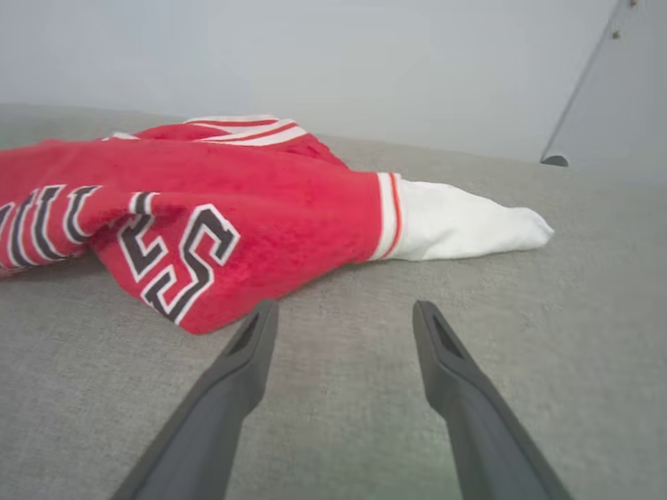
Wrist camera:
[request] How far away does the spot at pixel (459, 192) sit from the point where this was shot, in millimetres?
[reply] 241
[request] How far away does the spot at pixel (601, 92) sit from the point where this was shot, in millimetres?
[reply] 461
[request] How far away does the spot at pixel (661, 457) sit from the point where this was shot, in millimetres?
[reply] 151
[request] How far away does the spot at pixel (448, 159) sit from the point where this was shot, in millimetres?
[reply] 328
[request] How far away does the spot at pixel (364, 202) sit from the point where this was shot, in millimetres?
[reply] 197
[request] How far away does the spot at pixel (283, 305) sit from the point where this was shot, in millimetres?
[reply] 195
